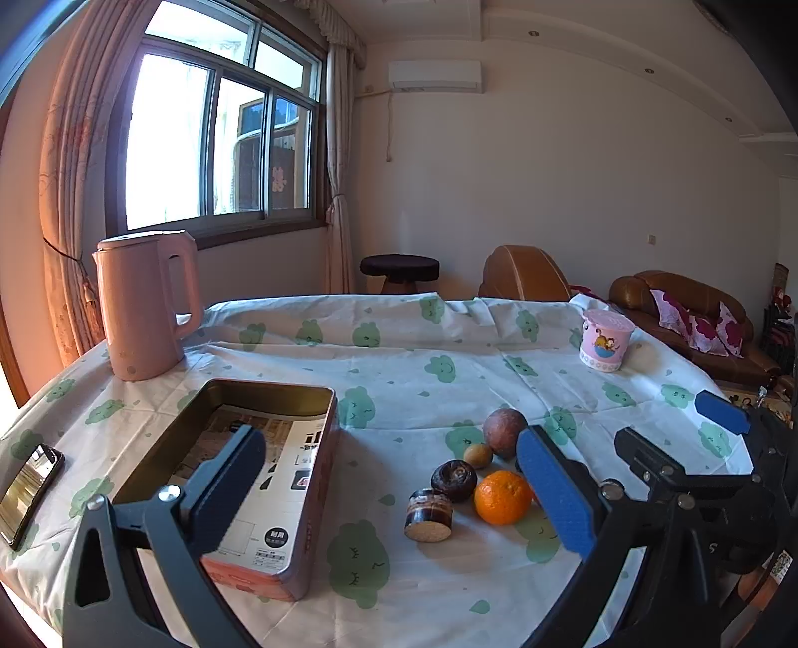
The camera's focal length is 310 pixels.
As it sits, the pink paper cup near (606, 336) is 80 mm tall.
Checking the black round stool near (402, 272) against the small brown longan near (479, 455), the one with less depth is the small brown longan.
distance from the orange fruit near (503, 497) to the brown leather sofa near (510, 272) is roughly 1424 mm
